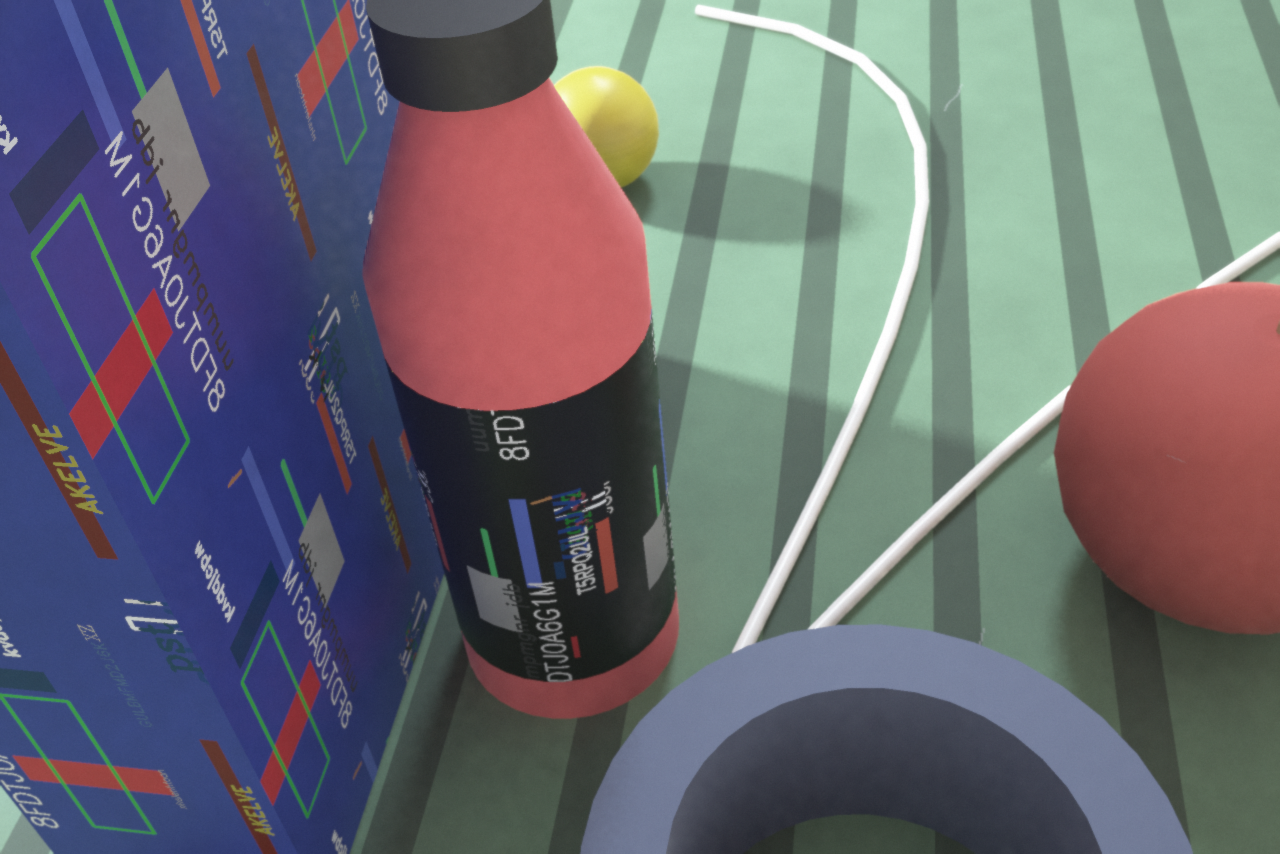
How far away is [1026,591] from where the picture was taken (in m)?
0.328

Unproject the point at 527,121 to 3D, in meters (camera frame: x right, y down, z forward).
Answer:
(-0.019, -0.051, 0.220)

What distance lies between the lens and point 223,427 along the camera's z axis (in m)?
0.221

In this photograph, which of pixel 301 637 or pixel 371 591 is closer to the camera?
pixel 301 637

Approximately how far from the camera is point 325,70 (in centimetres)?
25.4

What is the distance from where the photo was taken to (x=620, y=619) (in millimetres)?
292

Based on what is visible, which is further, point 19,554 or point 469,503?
point 469,503

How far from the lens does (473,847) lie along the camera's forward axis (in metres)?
0.289

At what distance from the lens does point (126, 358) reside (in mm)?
191

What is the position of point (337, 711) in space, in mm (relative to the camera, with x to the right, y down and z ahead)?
(-64, 60, 278)

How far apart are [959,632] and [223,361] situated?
0.622ft

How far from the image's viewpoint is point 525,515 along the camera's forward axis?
26.2 centimetres

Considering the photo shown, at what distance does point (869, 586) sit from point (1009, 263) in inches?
5.75

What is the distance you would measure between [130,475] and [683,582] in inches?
6.78

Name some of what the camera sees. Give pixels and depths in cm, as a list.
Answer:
- bottle [522,359]: 23.4 cm

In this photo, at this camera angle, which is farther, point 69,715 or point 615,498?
point 615,498

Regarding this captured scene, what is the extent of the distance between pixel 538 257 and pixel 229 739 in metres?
0.102

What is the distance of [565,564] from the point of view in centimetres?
27.3
